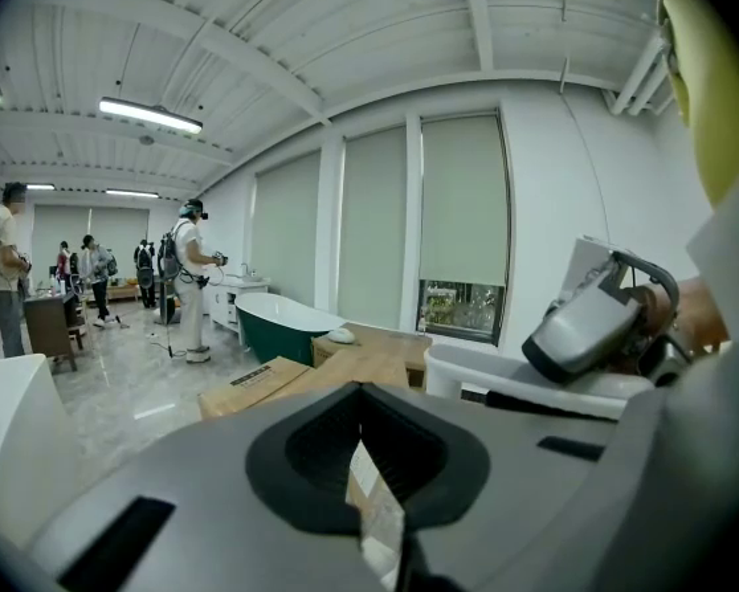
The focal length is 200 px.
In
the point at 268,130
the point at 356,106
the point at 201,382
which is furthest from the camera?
the point at 268,130

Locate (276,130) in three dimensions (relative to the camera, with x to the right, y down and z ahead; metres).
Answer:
(-1.188, -2.174, 1.966)

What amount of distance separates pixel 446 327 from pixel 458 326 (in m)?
0.11

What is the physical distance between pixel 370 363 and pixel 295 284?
1967 millimetres

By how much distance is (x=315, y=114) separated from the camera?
5.347ft

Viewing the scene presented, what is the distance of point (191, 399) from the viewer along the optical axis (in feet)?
3.59

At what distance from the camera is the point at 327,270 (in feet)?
6.78

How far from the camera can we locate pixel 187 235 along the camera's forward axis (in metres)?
1.31

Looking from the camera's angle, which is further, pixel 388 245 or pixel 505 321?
pixel 388 245

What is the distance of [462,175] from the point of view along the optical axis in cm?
148.4

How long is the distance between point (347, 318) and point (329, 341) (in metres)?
0.84

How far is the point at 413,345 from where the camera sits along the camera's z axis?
1.33m

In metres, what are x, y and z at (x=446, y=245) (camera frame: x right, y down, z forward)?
(0.662, -0.422, 1.627)

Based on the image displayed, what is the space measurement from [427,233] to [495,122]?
124.4 centimetres

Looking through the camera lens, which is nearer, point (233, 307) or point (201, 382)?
point (201, 382)

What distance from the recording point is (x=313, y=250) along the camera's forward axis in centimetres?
227.2

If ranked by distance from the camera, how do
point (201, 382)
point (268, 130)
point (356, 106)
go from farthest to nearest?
point (268, 130), point (356, 106), point (201, 382)

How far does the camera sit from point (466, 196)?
1.50m

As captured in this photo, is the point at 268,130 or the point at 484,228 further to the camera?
the point at 268,130

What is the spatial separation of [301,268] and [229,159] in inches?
91.17

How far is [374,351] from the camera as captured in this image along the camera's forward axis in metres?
1.21

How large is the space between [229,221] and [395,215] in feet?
9.62

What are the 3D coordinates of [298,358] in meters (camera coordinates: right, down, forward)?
(-0.552, 0.498, 1.489)
